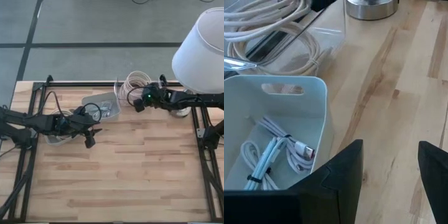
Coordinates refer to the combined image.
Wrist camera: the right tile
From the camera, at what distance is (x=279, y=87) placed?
306 mm

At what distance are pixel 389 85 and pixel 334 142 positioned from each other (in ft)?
0.435

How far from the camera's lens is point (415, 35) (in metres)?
0.394

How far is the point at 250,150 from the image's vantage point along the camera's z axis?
11.43 inches

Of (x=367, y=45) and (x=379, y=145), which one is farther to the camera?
(x=367, y=45)

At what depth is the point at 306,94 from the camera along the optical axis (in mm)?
287

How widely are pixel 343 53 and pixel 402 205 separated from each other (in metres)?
0.292

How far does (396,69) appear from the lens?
34.6cm

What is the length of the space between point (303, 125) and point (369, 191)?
135 mm

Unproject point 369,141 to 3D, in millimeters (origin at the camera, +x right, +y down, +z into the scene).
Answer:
(46, 41, 273)

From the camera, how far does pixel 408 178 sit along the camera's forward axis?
0.762ft

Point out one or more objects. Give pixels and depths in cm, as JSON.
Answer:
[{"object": "white bin", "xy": [296, 106], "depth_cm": 31.4}]

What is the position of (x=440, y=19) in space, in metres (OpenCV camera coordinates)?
(0.231, -0.207, 0.414)

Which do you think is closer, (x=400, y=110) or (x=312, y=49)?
(x=400, y=110)

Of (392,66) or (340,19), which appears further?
(340,19)

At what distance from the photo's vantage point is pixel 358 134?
0.284 metres

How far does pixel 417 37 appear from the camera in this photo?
38.9cm

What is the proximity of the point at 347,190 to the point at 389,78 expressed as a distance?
11.52 inches
